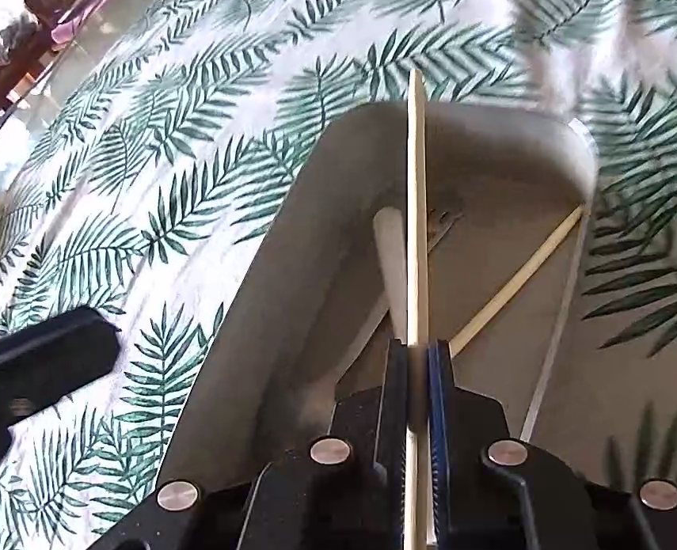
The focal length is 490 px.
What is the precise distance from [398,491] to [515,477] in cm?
2.0

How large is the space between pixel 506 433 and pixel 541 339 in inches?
4.32

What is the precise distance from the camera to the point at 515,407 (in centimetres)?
17.8

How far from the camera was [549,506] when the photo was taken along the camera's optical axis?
6.4cm

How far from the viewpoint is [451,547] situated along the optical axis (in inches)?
2.66

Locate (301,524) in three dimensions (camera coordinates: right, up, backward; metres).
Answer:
(-0.007, -0.037, -0.066)

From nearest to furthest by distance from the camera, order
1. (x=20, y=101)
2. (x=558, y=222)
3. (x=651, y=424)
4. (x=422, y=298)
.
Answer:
(x=422, y=298) → (x=651, y=424) → (x=558, y=222) → (x=20, y=101)

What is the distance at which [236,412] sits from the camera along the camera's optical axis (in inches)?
7.85

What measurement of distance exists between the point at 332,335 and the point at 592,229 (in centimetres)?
12.8

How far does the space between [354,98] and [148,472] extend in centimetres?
25.4

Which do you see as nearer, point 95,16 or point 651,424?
point 651,424

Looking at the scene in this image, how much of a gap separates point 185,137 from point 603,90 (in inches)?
11.81

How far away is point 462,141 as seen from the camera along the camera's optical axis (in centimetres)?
21.0

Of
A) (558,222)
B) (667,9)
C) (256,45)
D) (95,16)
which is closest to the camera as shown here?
(558,222)

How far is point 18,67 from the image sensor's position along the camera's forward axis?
1.333 m

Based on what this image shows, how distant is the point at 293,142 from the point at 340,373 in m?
0.160

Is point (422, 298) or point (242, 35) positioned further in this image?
point (242, 35)

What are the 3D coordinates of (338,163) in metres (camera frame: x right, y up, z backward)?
(-0.001, 0.052, -0.223)

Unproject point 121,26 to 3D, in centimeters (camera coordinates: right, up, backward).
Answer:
(-33.4, 35.0, -60.0)

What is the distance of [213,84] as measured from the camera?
0.382 metres

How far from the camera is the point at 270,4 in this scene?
1.399 feet

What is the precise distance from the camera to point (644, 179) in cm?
19.6

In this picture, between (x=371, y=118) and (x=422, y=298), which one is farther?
(x=371, y=118)
